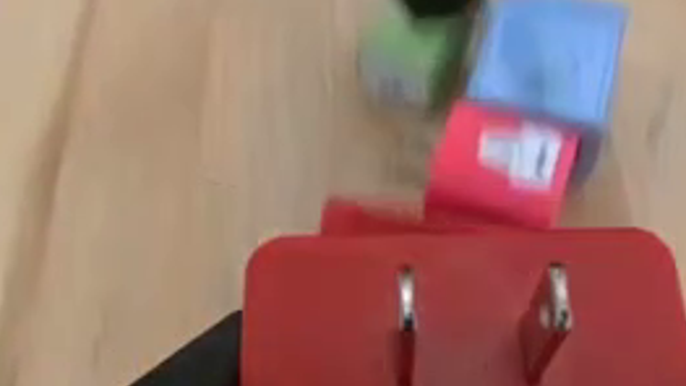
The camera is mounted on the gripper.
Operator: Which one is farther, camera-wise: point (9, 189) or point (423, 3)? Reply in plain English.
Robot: Point (9, 189) is further.
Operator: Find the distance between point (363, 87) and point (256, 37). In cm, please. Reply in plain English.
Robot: That's roughly 4.6 cm.
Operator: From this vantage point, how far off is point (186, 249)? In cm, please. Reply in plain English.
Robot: I'd say 26.1 cm.
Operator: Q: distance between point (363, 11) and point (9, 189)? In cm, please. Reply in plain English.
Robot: Straight line: 13.9 cm.
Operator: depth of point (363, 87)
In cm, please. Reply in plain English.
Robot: 29.4 cm from the camera.
